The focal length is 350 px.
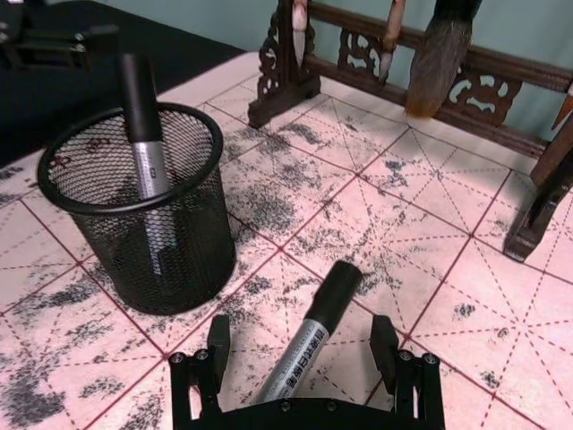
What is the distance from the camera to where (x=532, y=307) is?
0.721 feet

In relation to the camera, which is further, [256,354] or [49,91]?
[49,91]

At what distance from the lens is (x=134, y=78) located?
180 millimetres

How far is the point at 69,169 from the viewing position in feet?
0.612

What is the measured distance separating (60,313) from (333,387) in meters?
0.171

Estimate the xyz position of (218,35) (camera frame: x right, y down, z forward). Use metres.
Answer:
(-0.100, -0.261, 0.504)

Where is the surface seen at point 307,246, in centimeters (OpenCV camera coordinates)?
(1.5, 2.2, 25.4)

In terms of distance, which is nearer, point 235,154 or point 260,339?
point 260,339

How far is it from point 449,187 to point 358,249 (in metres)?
0.108

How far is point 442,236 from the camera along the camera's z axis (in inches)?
10.22

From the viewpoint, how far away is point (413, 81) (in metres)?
0.248

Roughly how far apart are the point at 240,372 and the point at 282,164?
0.181m

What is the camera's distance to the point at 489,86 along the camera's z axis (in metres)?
0.242

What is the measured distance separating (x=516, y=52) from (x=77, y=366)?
0.418 metres

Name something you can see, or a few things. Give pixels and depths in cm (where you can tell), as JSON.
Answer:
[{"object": "marker", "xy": [309, 334], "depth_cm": 19.3}, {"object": "black mesh cup", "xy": [153, 210]}]

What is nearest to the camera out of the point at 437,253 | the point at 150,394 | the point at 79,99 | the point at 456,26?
the point at 150,394

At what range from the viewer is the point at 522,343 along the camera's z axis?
0.204 metres

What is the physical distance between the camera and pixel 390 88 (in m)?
0.291
